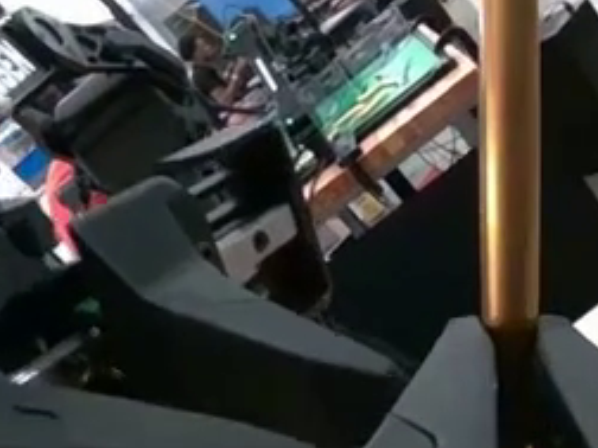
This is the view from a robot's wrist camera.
**please estimate depth for the surface at (x=88, y=335)
(in cm) Digits only.**
17.0

**farther from camera: the tan wooden utensil at (x=511, y=67) than the surface at (x=62, y=46)? Yes or no?**
no

**From the camera's point of view, is the surface at (x=86, y=117) or the surface at (x=556, y=368) farther away?**
surface at (x=86, y=117)

**In this photo, does the surface at (x=143, y=354) lie less than 24 centimetres from the point the shot was taken from? Yes or no?**
yes

**Depth reading at the surface at (x=425, y=302)? (in cm) Digits only.**
185.4

**what is distance of the surface at (x=435, y=86) to the camera
(in cm) Digits only.**
202.2

